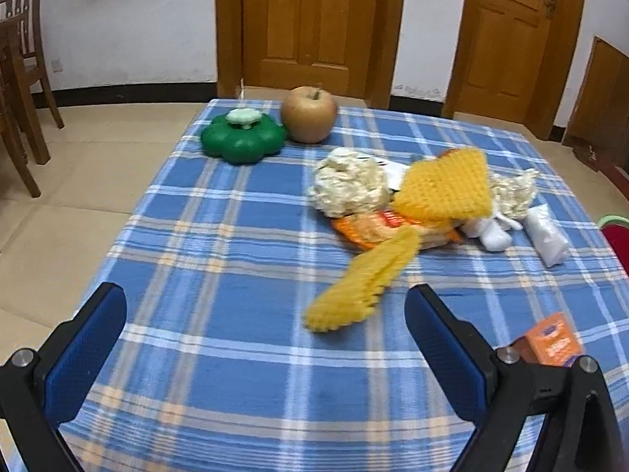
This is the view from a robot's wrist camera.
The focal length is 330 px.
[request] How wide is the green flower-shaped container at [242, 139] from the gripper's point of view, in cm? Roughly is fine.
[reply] About 9 cm
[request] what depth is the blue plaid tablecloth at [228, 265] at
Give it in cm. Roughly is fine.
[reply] About 24 cm
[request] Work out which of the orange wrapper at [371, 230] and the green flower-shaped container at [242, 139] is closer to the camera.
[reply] The orange wrapper
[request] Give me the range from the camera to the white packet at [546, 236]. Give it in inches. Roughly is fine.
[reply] About 9 in
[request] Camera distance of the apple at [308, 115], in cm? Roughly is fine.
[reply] About 36 cm
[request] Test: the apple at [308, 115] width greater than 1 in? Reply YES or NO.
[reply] YES
